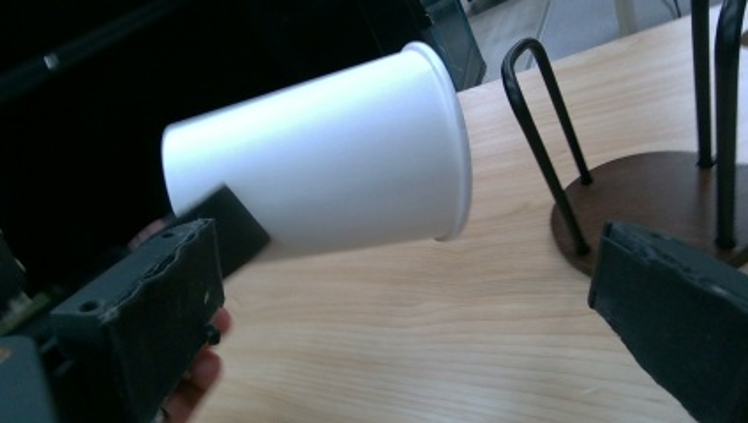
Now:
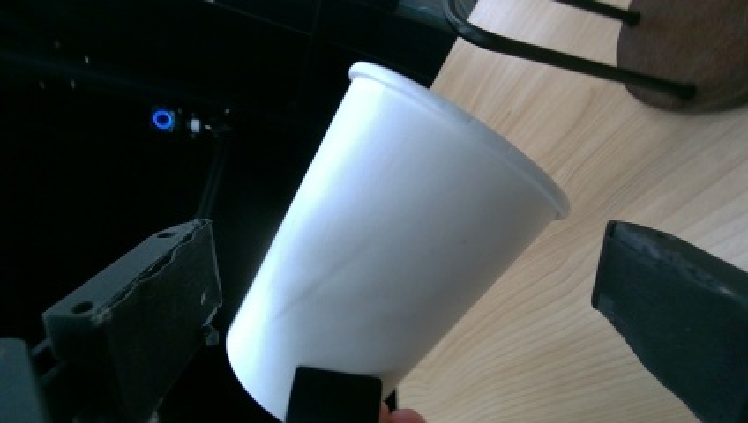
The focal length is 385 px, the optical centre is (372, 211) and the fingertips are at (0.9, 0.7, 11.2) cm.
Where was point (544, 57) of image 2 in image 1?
[537, 152]
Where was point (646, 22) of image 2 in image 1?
[592, 188]
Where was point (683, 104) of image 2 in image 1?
[575, 255]
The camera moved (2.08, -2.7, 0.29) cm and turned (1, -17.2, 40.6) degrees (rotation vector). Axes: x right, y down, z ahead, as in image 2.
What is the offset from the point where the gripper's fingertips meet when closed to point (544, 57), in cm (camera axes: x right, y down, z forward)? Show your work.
Same point in image 1: (537, 152)
Lens distortion: small
Corrected for the turn = (537, 152) rotated by (-1, 17.2, -40.6) degrees = (590, -3)
Shift in y = -3 - 57 = -60 px
Pixels from centre = -3 - 211 = -214 px
Depth = (focal length * move down - pixels from centre * move ahead) / shift = (385 * (-2.7) - (-214) * 0.29) / (-60) = (-1039.5 - (-62.06)) / (-60) = -977.44 / (-60) = 16.3 cm
Right of the camera = (x - centre x) * depth / focal length = (544 - 372) * 16.3 / 385 = 7.3 cm
Down from the camera = (y - centre y) * depth / focal length = (57 - 211) * 16.3 / 385 = -6.5 cm
Offset = (right, down, depth) - fingertips = (7.3, -6.5, 16.3) - (0.9, 0.7, 11.2) = (6.4, -7.2, 5.1) cm
Between the fingers? no
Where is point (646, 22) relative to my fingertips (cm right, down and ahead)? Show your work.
Same point in image 1: (592, 188)
Lens distortion: small
Corrected for the turn = (592, 188) rotated by (-1, 17.2, -40.6) degrees = (680, -25)
Shift in y = -25 - 22 = -47 px
Pixels from centre = -25 - 211 = -236 px
Depth = (focal length * move down - pixels from centre * move ahead) / shift = (385 * (-2.7) - (-236) * 0.29) / (-47) = (-1039.5 - (-68.44)) / (-47) = -971.06 / (-47) = 20.7 cm
Right of the camera: about 14.9 cm
Down from the camera: about -10.3 cm
Offset = (right, down, depth) - fingertips = (14.9, -10.3, 20.7) - (0.9, 0.7, 11.2) = (14.0, -11.0, 9.5) cm
Between the fingers? no
